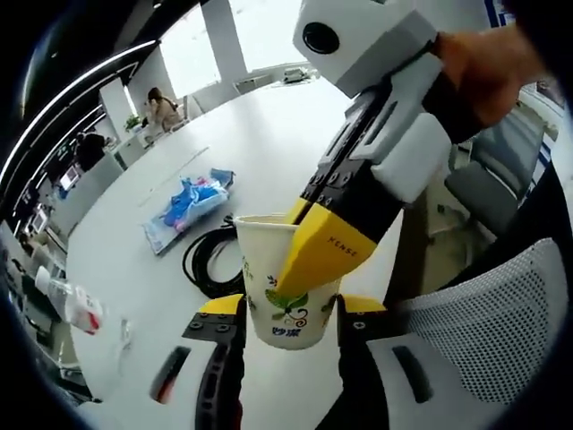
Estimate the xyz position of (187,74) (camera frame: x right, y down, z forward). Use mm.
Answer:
(-2162, -2868, 2679)

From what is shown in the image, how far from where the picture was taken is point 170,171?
1.611 feet

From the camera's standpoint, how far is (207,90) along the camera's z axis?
9.079 ft

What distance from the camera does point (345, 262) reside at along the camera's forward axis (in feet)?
0.22

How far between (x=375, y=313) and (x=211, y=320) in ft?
0.26

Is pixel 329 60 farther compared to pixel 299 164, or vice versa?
pixel 299 164

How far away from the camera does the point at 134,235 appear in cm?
31.6

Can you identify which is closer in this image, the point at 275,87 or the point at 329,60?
the point at 329,60

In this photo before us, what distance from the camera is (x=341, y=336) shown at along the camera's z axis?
72mm

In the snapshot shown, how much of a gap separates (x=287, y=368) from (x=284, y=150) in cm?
40.6

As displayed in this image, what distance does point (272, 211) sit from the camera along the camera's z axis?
0.29m

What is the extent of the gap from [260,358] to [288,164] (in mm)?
335

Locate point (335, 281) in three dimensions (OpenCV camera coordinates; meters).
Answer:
(0.024, 0.038, 0.099)

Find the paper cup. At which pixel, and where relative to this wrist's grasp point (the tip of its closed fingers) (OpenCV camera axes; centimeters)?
(266, 313), offset (-1.2, 0.6, -2.9)

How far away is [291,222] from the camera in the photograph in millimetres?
96

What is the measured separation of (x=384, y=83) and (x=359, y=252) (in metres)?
0.09

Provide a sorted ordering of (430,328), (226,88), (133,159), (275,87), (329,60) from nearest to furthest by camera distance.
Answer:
(329,60)
(430,328)
(275,87)
(133,159)
(226,88)

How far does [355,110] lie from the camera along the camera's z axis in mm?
102

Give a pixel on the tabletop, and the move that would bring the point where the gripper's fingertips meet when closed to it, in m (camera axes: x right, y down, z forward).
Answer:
[269,143], offset (-0.056, -0.228, 0.335)
